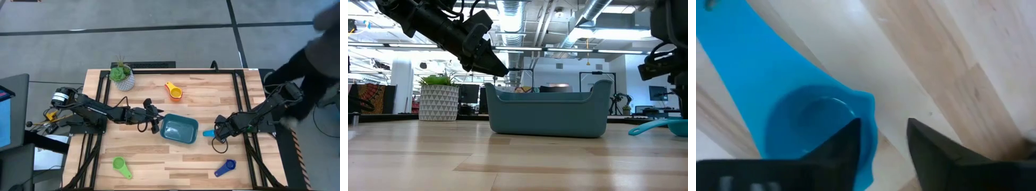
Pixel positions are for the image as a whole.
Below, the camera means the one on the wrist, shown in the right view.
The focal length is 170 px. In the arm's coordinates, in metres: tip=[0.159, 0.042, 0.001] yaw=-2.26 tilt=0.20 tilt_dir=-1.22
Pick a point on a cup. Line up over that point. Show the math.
Cup: at (810, 127)
Where the gripper would land: (879, 117)
Gap right in the image ≈ -0.046 m
Gap up in the image ≈ -0.001 m
Image right, in the arm's axes = (cos(yaw), sin(yaw)) = (cos(-2.26), sin(-2.26)) = (-0.636, -0.772)
Image up, in the arm's axes = (-sin(yaw), cos(yaw)) = (0.772, -0.636)
Move = gap right × image right + gap up × image up = -0.046 × (-0.636, -0.772) + (-0.001) × (0.772, -0.636) = (0.028, 0.036) m
Target = tip + move = (0.159, 0.042) + (0.028, 0.036) = (0.187, 0.078) m
Distance to move = √(0.028² + 0.036²) = 0.046 m
Lined up to begin with (within 0.02 m)? 0.046 ≥ 0.02, so no
